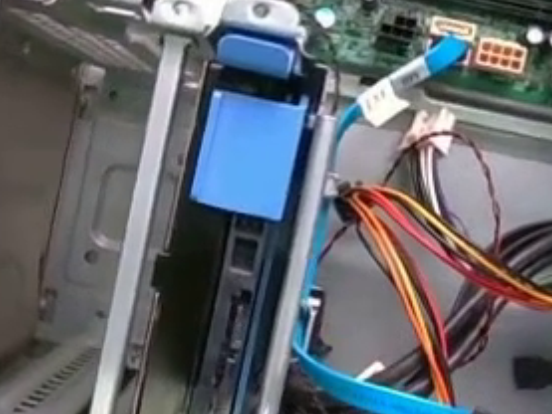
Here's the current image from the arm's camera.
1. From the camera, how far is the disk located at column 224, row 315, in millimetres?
About 184 millimetres.
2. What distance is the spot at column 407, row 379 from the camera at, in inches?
About 10.4 inches.
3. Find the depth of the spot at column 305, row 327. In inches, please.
About 9.7 inches.
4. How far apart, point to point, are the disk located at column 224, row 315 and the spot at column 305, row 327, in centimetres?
About 6.7 centimetres.
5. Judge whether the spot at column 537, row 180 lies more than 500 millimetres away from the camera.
No.
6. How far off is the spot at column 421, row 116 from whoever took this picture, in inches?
About 12.5 inches.
